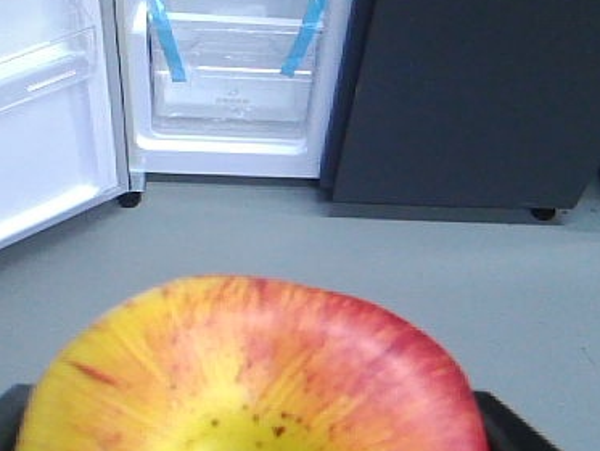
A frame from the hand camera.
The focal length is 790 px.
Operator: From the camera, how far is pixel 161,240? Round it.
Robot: 1.5 meters
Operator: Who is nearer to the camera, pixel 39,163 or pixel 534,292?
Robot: Pixel 39,163
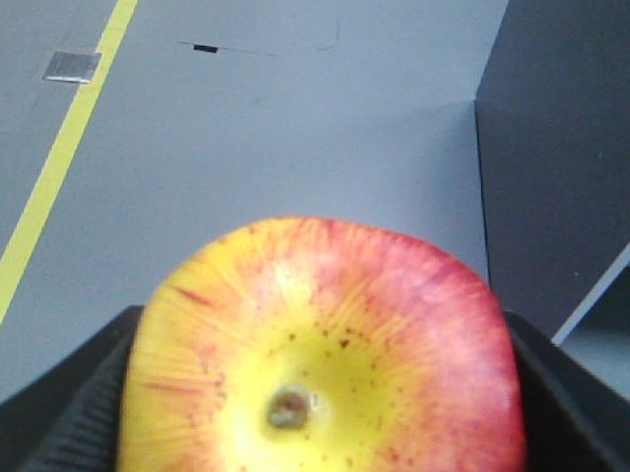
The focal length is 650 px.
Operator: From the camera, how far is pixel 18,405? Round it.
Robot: 0.1 meters
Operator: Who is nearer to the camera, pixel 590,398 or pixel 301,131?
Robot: Pixel 590,398
